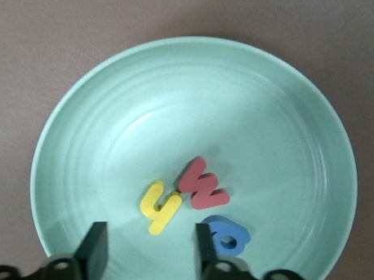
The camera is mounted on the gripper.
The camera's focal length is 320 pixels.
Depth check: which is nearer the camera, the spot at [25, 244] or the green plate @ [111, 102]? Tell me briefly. That's the green plate @ [111, 102].
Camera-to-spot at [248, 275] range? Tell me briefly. Depth: 12.1 cm.
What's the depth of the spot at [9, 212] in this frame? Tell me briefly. Around 22.4 cm.
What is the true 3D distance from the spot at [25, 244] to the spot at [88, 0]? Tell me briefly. About 18.0 cm apart.
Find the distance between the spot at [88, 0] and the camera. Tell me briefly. It's about 19.0 cm away.
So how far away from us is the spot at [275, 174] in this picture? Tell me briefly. Its depth is about 21.5 cm.
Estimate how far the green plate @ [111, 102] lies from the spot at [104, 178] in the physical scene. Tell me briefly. My estimate is 5.4 cm.
